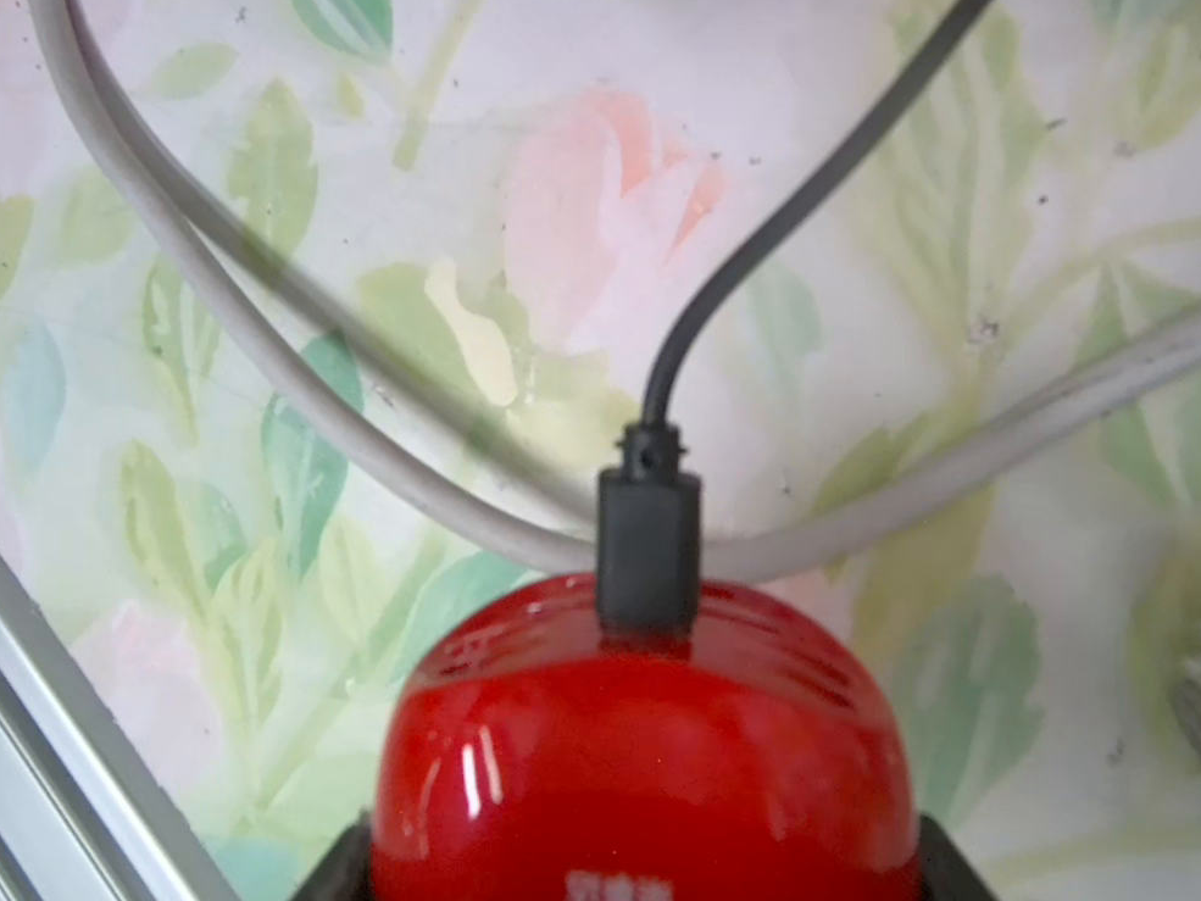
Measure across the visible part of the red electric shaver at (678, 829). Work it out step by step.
Physical size ≈ 5.1 cm
Endpoints: (373, 829), (917, 829)
Size in pixels = 917 - 373 = 544 px
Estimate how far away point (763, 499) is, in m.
0.145
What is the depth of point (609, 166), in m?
0.150
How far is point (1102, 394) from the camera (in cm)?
12.9
